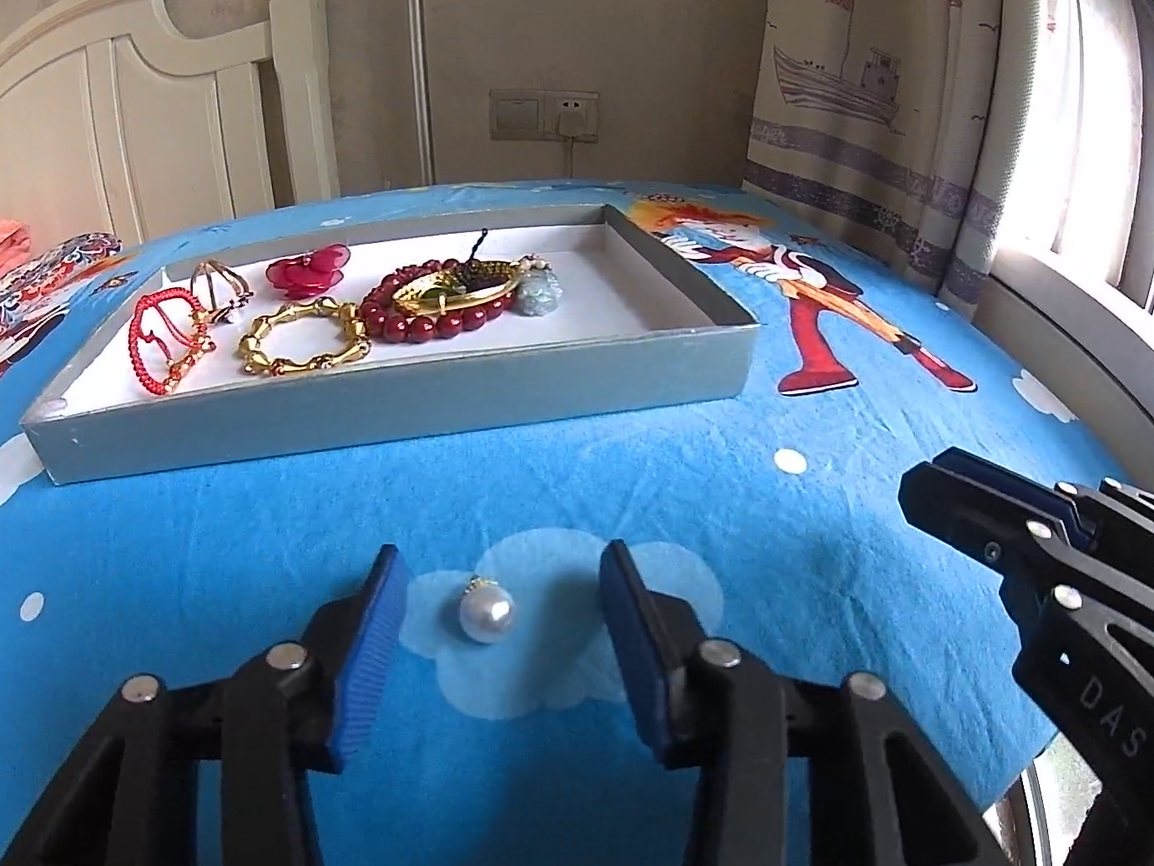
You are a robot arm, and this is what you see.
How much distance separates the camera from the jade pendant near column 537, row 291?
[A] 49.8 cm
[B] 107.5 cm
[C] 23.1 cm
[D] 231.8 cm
C
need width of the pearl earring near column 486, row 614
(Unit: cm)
1.3 cm
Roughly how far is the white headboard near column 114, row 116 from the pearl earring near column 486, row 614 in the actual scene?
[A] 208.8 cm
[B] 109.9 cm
B
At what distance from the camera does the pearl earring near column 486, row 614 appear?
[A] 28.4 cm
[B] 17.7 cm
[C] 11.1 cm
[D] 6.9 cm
C
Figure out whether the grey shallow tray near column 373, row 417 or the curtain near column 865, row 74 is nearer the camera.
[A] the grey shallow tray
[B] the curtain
A
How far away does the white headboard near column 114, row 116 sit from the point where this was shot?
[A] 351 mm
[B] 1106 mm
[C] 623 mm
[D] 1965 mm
C
